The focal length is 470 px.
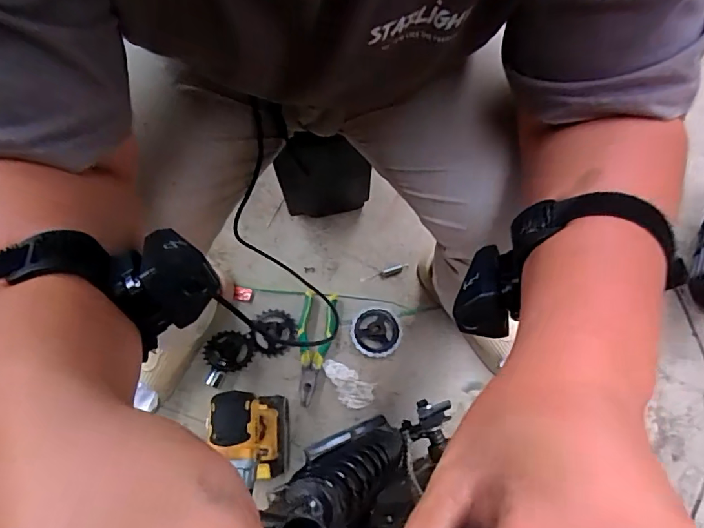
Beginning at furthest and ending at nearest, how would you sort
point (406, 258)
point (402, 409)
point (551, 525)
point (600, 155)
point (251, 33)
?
point (406, 258) → point (402, 409) → point (600, 155) → point (251, 33) → point (551, 525)

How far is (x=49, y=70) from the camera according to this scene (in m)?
0.24

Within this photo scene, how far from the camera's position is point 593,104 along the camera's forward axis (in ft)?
0.93

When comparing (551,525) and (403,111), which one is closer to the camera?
(551,525)

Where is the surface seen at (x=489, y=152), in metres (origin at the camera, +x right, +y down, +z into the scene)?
(0.115, -0.093, 0.393)

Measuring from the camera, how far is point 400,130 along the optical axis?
0.47 m

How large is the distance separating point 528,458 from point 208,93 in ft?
1.35

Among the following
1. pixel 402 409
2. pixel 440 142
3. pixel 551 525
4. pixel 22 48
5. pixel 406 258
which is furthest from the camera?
pixel 406 258

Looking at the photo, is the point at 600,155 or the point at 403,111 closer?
the point at 600,155

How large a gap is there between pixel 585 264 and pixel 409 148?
0.26 metres

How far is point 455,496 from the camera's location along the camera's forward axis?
6.28 inches

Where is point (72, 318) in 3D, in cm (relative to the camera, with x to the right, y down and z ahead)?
(-11.4, 2.2, 19.3)

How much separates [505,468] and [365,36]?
0.856ft

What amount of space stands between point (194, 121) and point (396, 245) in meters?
0.54

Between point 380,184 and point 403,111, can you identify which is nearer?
point 403,111

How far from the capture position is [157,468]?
0.439 ft

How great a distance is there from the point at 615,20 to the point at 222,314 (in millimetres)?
718

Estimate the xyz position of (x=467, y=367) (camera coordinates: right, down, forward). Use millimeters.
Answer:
(197, 177, 807)

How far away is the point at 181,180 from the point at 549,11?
0.31 metres

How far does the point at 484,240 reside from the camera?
38.7cm

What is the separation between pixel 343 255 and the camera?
2.951 feet

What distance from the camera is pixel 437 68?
16.78 inches

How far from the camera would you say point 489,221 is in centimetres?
38.5
